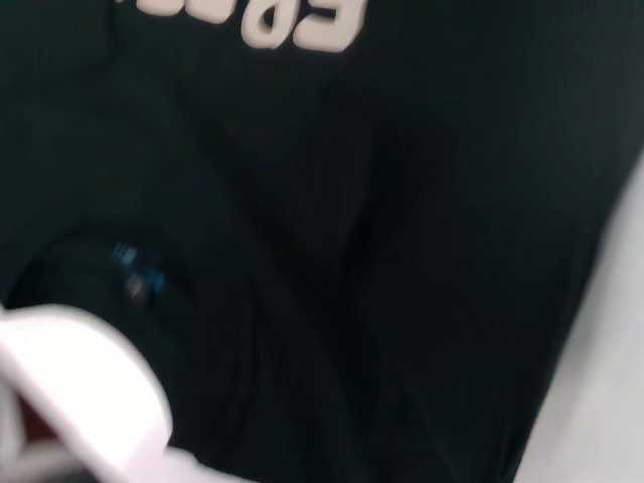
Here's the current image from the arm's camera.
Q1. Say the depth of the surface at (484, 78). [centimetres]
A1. ~24 cm

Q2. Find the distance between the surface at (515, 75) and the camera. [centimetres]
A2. ~24 cm

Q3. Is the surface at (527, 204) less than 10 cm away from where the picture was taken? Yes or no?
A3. no

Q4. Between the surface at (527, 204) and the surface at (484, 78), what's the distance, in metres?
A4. ~0.05 m

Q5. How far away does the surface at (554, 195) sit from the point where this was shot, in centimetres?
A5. ~23 cm

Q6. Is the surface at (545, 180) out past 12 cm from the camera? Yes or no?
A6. yes

